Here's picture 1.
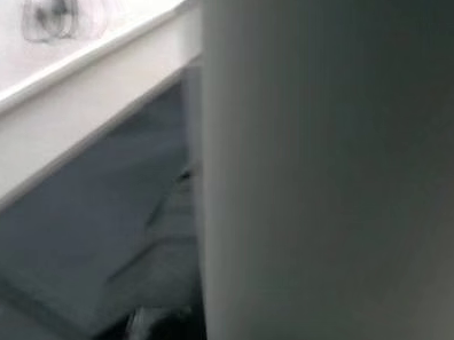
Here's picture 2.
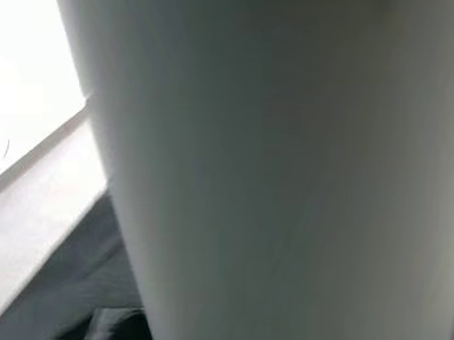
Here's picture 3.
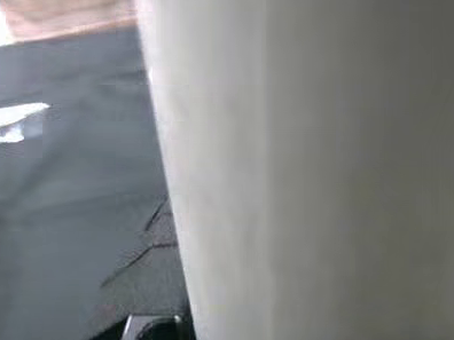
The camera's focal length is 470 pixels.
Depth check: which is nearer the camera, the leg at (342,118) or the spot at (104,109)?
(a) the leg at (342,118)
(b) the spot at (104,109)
a
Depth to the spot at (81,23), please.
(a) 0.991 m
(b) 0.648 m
a
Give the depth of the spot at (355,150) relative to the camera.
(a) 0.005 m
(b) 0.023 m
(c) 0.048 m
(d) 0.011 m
c
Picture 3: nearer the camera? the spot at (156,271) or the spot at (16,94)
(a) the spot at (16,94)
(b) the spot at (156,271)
b
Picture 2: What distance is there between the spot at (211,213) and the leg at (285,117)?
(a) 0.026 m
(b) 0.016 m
b
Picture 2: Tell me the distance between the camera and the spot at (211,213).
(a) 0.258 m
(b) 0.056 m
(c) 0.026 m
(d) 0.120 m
b
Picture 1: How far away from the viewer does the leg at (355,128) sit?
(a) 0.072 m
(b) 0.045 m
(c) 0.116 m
b
